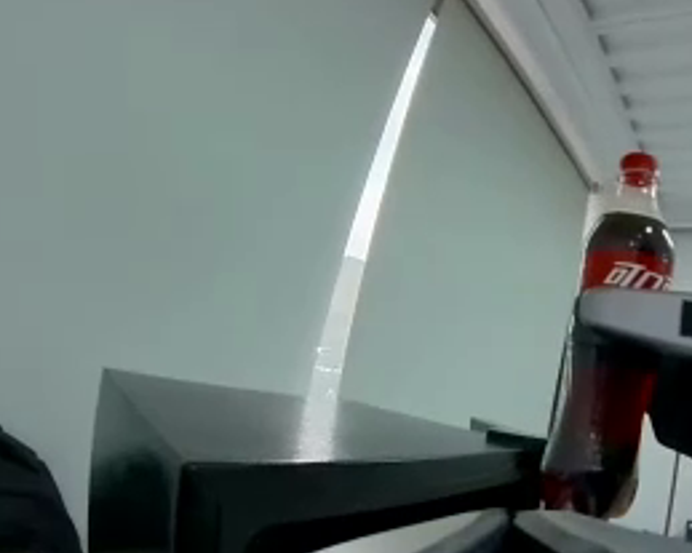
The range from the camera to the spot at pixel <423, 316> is 137.8 centimeters.
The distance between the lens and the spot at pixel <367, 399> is 120.9 centimeters.
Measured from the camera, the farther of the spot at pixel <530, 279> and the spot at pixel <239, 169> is the spot at pixel <530, 279>.
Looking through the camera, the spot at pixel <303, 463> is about 22.0 centimeters away.
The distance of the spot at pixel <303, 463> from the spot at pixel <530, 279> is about 192.8 centimeters.
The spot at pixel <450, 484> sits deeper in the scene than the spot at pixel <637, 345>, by 11.4 centimeters.
